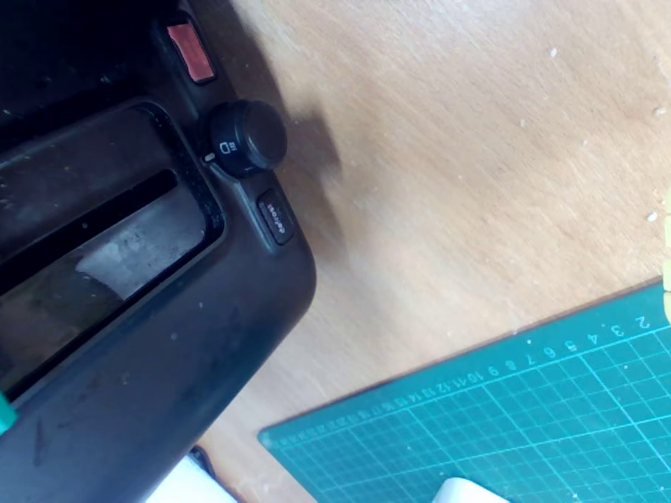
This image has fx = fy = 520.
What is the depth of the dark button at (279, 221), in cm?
28.5
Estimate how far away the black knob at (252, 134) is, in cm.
26.3
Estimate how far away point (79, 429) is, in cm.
19.3
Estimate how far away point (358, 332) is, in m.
0.391
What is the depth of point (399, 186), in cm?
30.7
